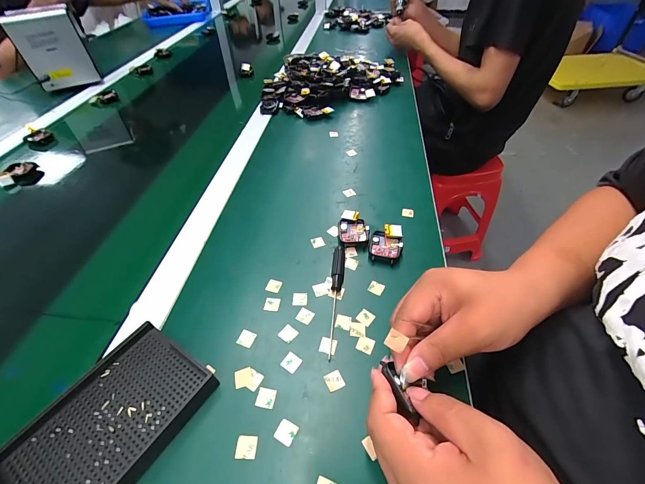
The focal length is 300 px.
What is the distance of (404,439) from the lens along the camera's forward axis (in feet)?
0.61

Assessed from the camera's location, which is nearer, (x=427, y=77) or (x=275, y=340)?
(x=275, y=340)

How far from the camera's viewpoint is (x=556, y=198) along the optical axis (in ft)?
6.05

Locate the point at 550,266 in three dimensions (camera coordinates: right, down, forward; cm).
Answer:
(19.9, 2.2, 26.6)

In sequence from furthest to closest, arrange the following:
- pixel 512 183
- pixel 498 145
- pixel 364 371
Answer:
1. pixel 512 183
2. pixel 498 145
3. pixel 364 371

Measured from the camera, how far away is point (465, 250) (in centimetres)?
125.3

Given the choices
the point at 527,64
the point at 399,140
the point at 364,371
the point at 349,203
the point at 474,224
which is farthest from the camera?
the point at 474,224

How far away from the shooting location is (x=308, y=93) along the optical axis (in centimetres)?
63.6

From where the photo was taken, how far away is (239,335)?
0.997ft

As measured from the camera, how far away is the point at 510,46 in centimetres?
65.3

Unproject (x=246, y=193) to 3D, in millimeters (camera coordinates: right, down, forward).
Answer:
(-115, -73, 460)

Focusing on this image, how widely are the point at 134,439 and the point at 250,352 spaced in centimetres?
10.6

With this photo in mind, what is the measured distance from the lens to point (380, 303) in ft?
1.08

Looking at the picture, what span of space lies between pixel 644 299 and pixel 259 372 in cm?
28.7

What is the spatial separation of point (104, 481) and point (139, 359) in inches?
3.47

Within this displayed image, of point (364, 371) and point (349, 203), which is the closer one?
point (364, 371)

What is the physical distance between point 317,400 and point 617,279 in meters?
0.25

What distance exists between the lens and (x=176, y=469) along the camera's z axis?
0.757ft

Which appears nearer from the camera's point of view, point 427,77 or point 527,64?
point 527,64

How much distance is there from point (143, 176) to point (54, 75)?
0.69 meters

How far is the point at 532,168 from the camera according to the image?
1.83 m

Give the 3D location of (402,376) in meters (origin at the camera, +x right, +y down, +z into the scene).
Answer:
(0.062, 0.104, 0.235)

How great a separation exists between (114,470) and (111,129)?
2.838ft
